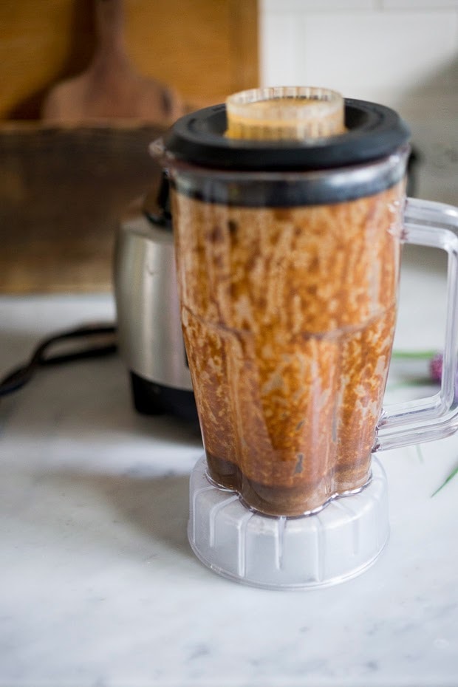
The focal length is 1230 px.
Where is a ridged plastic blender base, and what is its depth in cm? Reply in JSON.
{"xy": [288, 537], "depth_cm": 77.3}
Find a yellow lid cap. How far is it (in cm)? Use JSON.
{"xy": [285, 114], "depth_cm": 70.4}
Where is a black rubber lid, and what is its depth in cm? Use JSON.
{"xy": [288, 156], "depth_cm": 67.0}
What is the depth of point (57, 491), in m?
0.903
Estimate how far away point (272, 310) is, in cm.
71.2
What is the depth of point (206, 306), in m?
0.736
